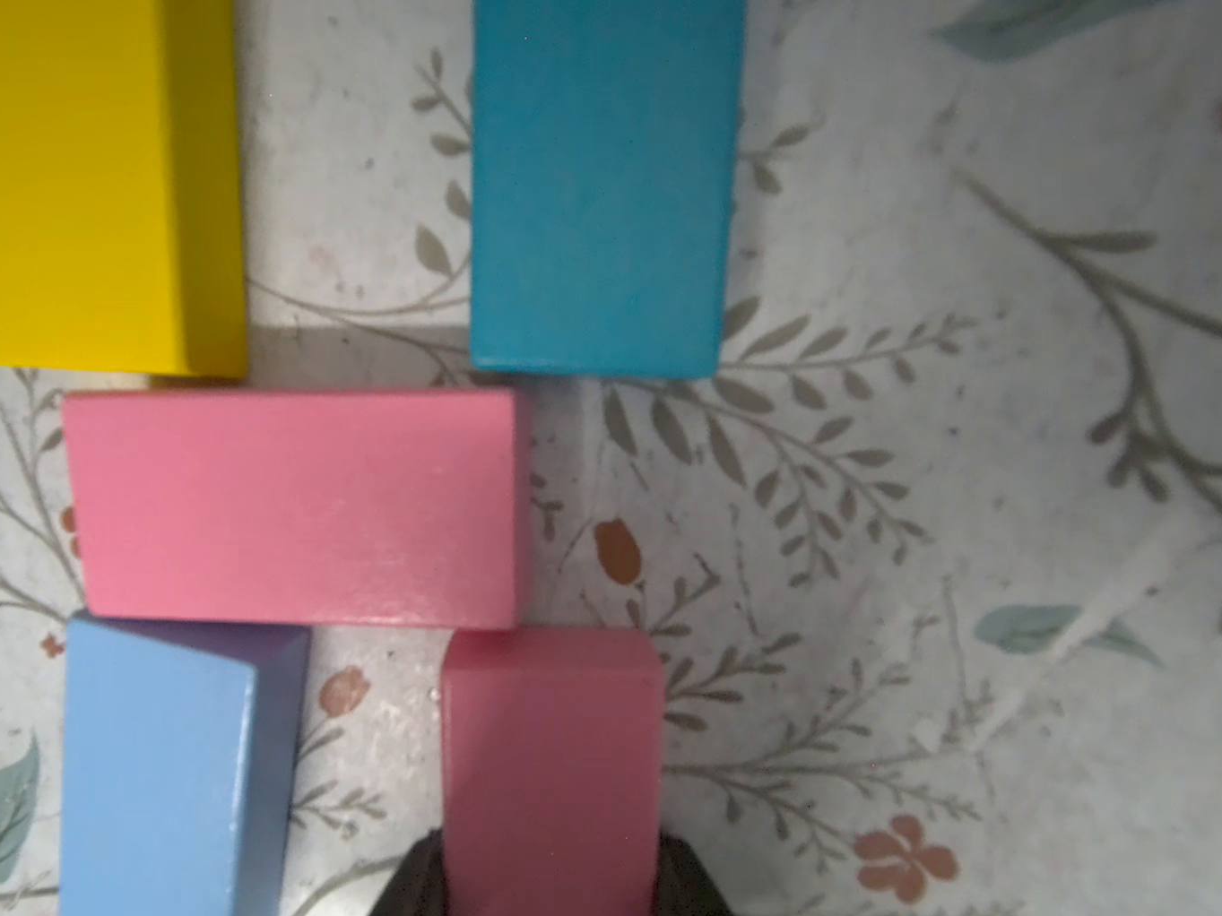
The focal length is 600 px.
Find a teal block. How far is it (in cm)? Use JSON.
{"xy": [602, 186], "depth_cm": 6.8}
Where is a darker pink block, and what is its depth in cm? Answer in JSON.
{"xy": [552, 745], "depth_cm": 8.1}
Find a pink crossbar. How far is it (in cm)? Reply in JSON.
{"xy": [290, 507], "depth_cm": 7.8}
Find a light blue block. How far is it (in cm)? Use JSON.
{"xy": [169, 830], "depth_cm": 8.9}
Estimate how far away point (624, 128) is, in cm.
6.7
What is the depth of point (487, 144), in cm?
6.9
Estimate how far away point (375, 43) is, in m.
0.081
